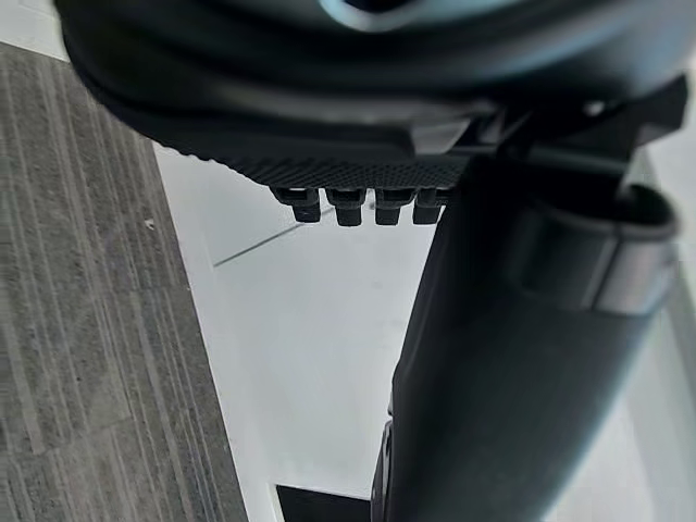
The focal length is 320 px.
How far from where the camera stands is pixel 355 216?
0.538 feet

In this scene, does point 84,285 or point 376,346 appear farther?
point 84,285

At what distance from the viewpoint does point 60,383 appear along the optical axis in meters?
0.484

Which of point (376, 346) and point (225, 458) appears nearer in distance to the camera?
point (376, 346)

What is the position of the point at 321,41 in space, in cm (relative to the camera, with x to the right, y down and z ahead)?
(-0.5, -2.9, 4.0)

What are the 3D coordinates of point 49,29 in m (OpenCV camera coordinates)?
(-0.513, -0.406, 0.509)

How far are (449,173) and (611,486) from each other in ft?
1.341

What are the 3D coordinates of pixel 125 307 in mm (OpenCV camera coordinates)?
(-421, 54, 577)

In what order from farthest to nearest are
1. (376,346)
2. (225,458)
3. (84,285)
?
(225,458) → (84,285) → (376,346)

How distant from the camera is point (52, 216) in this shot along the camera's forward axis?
52.3 centimetres

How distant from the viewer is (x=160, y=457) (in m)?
0.570

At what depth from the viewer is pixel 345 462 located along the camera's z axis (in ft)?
1.656

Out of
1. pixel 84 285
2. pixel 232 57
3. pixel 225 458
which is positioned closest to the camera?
pixel 232 57

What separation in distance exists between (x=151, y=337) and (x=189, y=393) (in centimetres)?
12.9

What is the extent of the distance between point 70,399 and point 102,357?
7.3 cm

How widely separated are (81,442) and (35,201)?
0.383 m

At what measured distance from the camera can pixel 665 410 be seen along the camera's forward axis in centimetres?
28.3

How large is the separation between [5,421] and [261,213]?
454mm

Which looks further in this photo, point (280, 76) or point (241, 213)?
point (241, 213)

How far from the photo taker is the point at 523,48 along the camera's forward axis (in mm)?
39

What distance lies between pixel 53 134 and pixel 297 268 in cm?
48.6

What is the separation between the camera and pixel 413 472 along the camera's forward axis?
60 mm

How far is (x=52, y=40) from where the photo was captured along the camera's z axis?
0.531 meters
